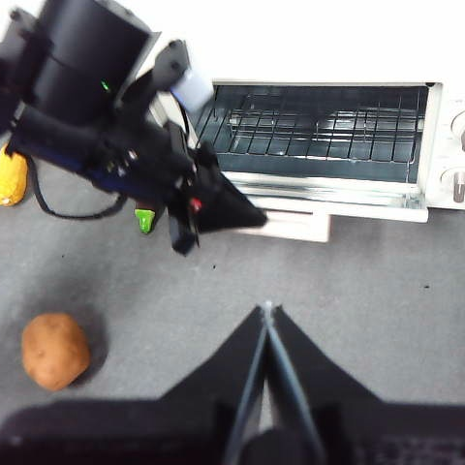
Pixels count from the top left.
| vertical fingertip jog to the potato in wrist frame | Down by 0.204m. |
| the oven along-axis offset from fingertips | 0.344m. |
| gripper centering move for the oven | Right by 0.084m / up by 0.090m. |
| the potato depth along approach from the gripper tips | 0.272m. |
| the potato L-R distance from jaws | Left by 0.221m. |
